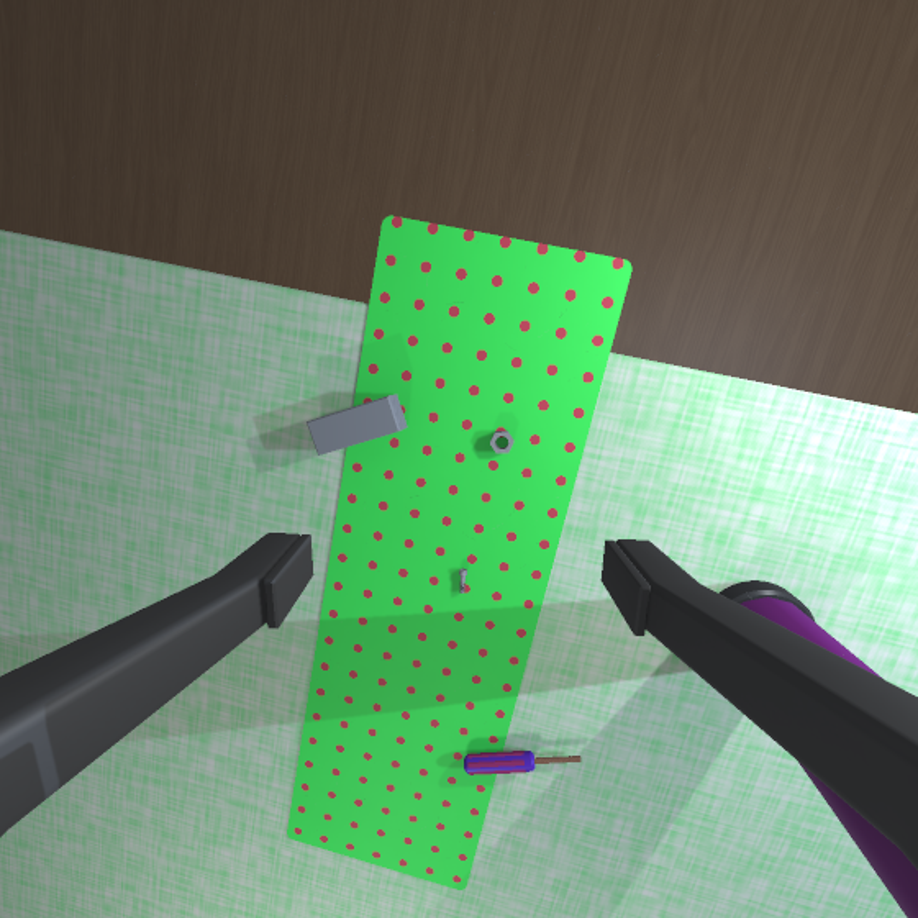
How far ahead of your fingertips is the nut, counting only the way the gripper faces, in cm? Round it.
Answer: 30 centimeters.
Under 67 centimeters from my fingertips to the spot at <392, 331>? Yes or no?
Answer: Yes.
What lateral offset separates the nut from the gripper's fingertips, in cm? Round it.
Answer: Right: 4 centimeters.
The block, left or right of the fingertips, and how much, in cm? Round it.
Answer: Left: 9 centimeters.
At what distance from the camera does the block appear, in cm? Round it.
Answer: 40 centimeters.
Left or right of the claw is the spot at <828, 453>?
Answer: Right.
